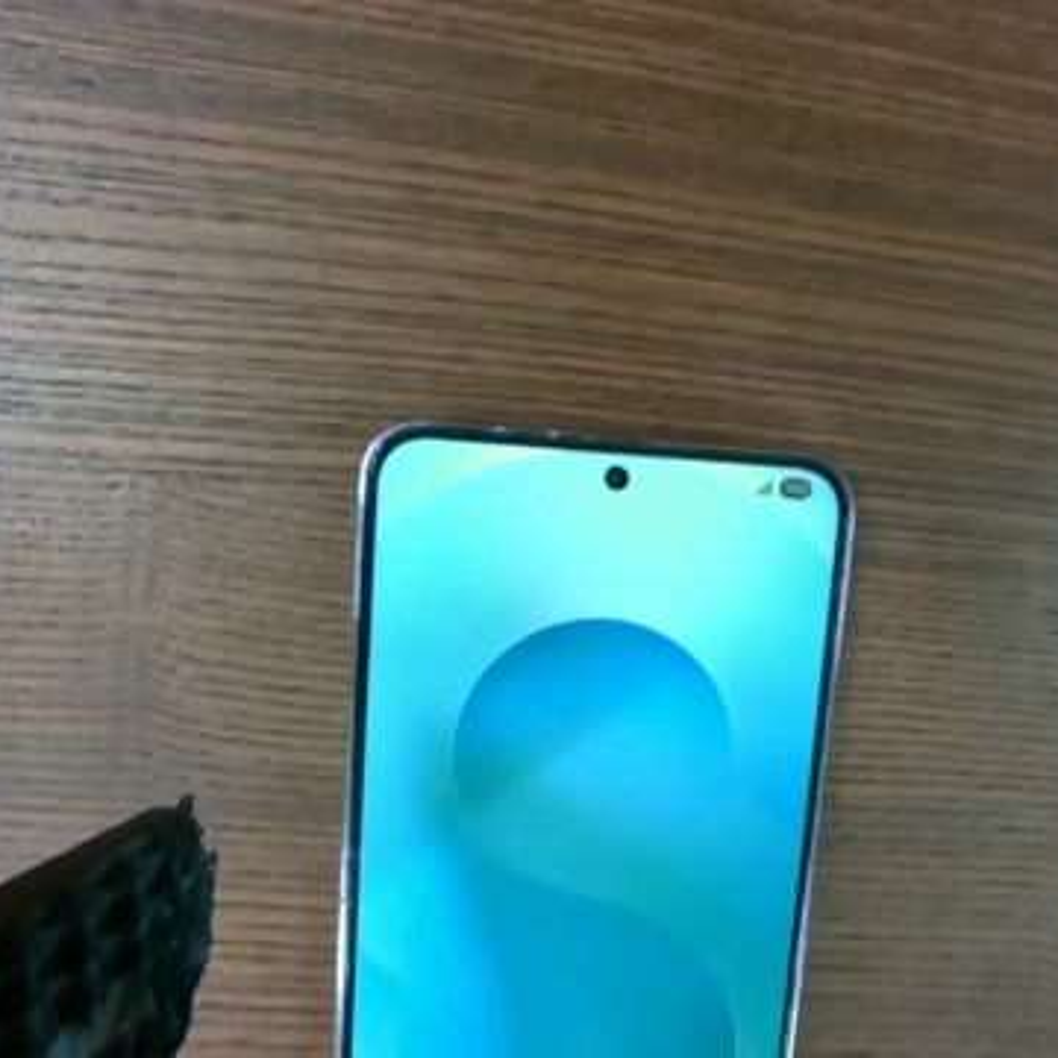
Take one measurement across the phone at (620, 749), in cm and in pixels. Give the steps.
Real size: about 7.3 cm
Opposite edges: (351, 738), (824, 759)
Apparent size = sqrt((824 - 351)^2 + (759 - 738)^2) = 473 px
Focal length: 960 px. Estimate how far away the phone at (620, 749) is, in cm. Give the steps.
Depth = focal length * real size / apparent size = 960 * 7.3 / 473 = 14.8 cm
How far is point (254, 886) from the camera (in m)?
0.14
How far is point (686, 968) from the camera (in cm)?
15.1
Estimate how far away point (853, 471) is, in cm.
15.3
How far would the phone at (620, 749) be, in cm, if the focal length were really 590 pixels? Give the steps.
Depth = focal length * real size / apparent size = 590 * 7.3 / 473 = 9.1 cm
